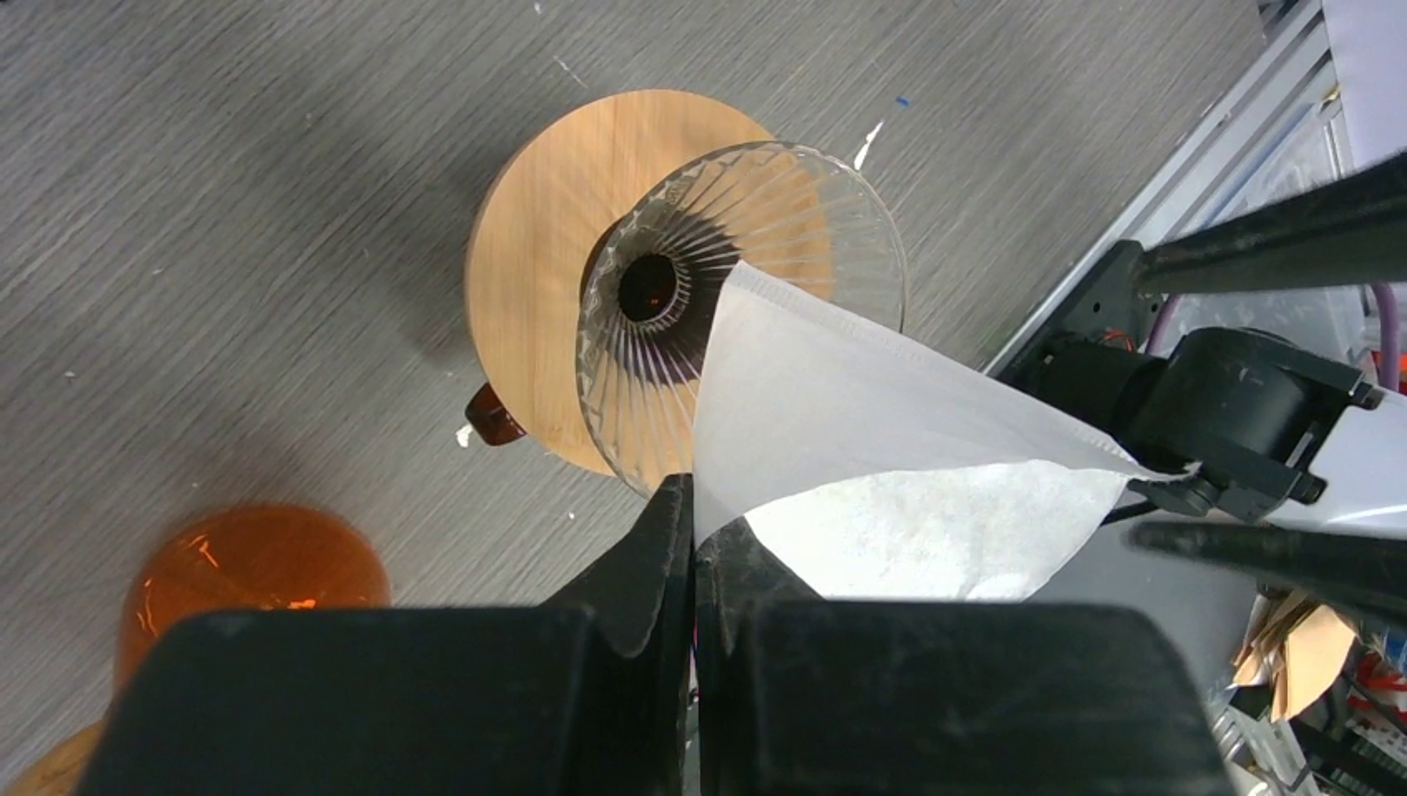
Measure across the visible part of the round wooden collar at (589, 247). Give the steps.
Real size ≈ 10.4 cm
Edges: (510, 412), (666, 89)
Apparent size = √((666 − 510)² + (412 − 89)²) = 359 px
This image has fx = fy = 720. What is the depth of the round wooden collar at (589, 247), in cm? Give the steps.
Distance from the camera = focal length × real size ÷ apparent size = 720 × 10.4 ÷ 359 = 20.9 cm
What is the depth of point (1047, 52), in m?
0.38
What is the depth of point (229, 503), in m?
0.27
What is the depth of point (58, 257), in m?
0.23
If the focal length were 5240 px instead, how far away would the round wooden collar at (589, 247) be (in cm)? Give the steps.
Distance from the camera = focal length × real size ÷ apparent size = 5240 × 10.4 ÷ 359 = 151.8 cm
